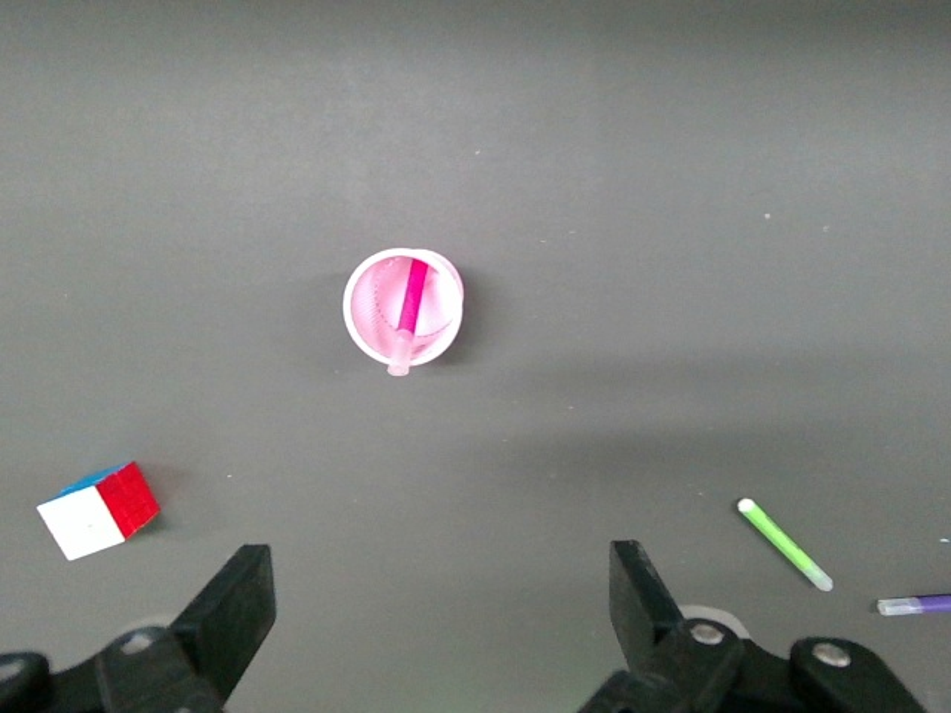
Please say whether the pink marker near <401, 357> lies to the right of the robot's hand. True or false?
false
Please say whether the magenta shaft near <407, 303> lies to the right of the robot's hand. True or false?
false
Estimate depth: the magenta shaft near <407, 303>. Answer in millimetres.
about 473 mm
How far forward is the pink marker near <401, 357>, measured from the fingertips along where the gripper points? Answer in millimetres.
about 285 mm
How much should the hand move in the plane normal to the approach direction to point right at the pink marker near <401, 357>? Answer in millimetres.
50 mm to the left / 42 mm up
